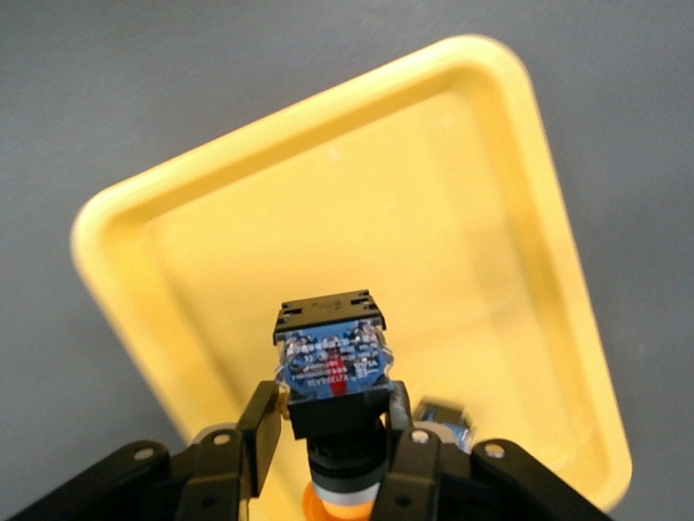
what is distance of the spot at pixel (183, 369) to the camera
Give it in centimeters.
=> 26.3 cm
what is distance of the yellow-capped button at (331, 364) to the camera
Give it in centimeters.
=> 13.8 cm
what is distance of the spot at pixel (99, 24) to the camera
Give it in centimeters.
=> 23.0 cm
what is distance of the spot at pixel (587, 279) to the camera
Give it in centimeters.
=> 27.9 cm
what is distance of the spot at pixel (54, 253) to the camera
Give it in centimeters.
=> 26.4 cm
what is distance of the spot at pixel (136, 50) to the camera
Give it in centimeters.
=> 23.4 cm
